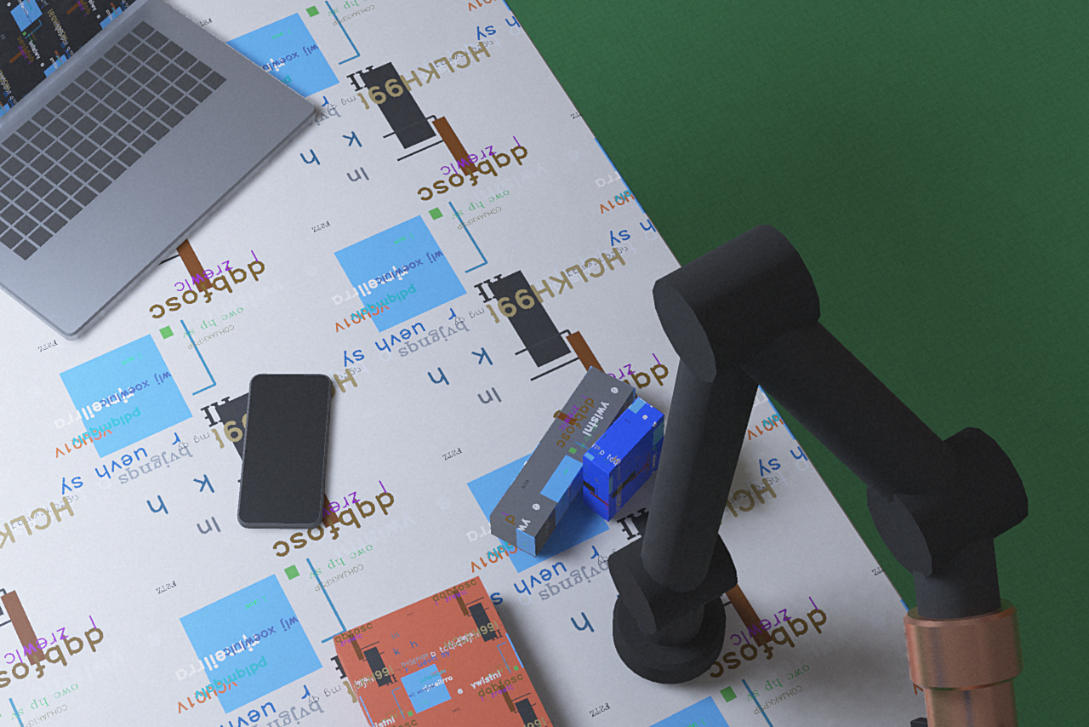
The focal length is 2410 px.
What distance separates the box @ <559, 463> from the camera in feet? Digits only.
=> 6.7
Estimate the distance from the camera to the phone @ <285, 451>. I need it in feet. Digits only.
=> 6.8
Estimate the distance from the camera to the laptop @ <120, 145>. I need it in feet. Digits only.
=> 7.4
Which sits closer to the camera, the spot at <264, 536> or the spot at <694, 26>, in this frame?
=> spot at <264, 536>
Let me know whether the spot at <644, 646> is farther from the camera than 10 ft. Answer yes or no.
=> No
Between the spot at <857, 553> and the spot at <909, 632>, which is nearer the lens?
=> spot at <909, 632>
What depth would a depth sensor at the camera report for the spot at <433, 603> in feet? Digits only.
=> 6.5
